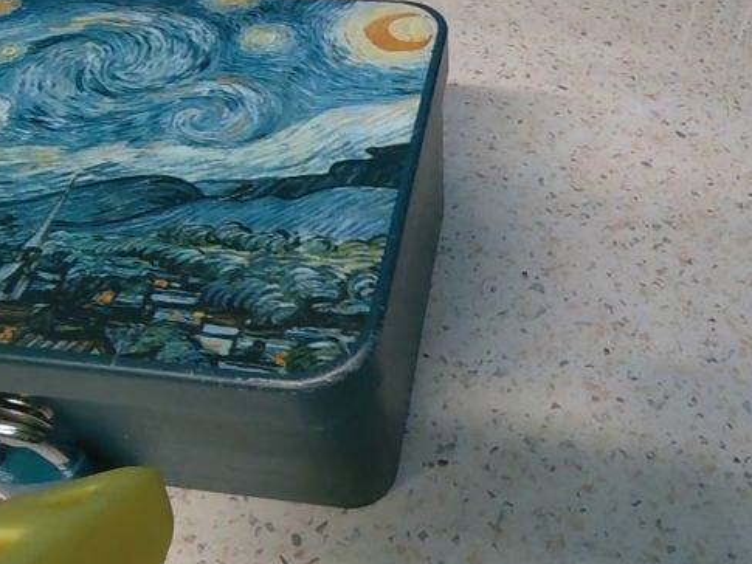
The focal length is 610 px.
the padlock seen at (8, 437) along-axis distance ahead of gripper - 3cm
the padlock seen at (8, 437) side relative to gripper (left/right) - left
